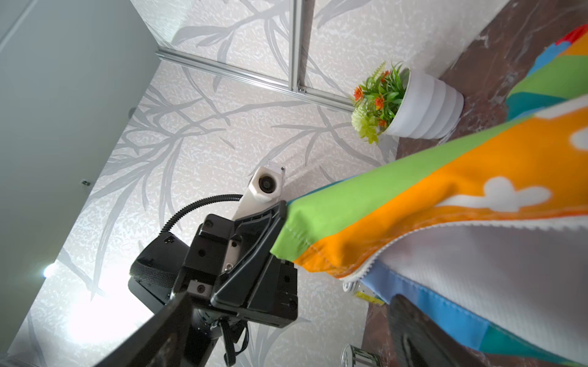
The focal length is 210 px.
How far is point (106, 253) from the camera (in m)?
0.652
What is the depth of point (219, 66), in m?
0.779
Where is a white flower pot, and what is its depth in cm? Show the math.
Position in the image: (429, 111)
Opposite edges: (402, 102), (458, 119)
Size in pixels = sqrt((458 - 402)^2 + (119 - 102)^2) = 59 px
Real size: about 11.6 cm
Depth = focal length * real size / size in pixels = 210 * 11.6 / 59 = 41.3 cm
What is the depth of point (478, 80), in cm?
37.6
